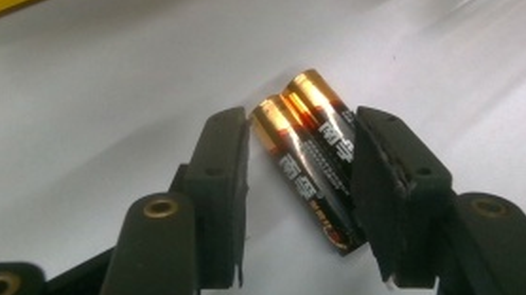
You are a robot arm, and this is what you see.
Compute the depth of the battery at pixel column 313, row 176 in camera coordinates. The camera sees the battery at pixel column 313, row 176 at a depth of 0.116 m.
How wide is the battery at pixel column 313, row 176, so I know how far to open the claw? Width-wise, the battery at pixel column 313, row 176 comes in at 0.013 m.
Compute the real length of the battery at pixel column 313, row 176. At full length, the battery at pixel column 313, row 176 measures close to 0.049 m.
